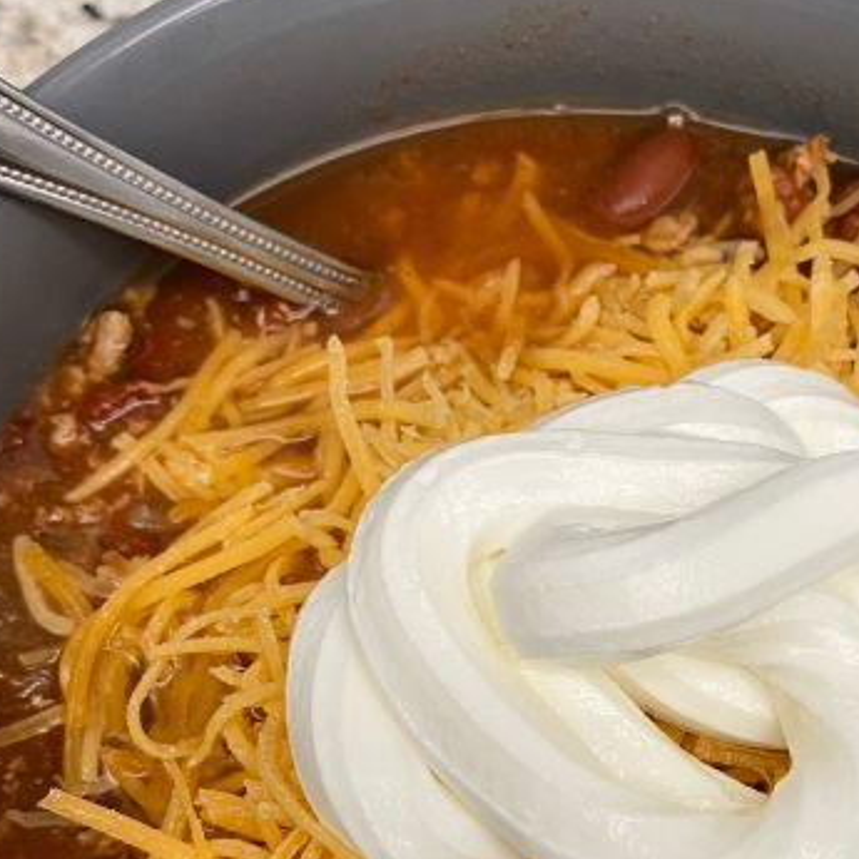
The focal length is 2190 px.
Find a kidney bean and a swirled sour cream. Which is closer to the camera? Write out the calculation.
Kidney bean: pixel (646, 180), depth ~ 25.8 cm
Swirled sour cream: pixel (683, 631), depth ~ 19.7 cm
Comparison: 19.7 < 25.8
Answer: swirled sour cream
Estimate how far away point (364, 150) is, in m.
0.26
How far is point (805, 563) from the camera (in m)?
0.19
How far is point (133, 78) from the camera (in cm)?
23.4
